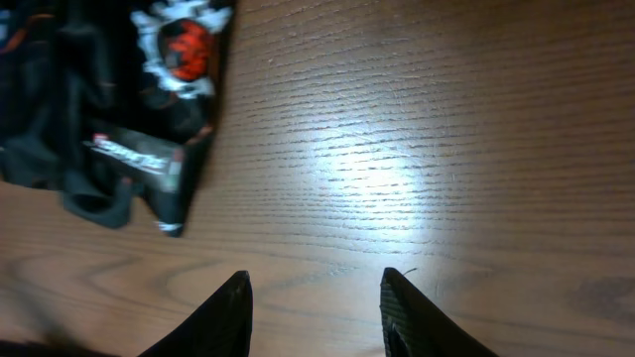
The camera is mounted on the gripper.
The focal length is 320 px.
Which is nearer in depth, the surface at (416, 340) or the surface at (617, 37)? surface at (416, 340)
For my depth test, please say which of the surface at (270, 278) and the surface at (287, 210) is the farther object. surface at (270, 278)
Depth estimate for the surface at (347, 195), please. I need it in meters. 0.190
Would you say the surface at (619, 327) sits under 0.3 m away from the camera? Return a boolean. True
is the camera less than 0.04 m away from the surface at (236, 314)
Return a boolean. False
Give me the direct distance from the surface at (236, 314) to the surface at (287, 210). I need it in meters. 0.132
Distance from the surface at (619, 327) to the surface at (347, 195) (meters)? 0.181
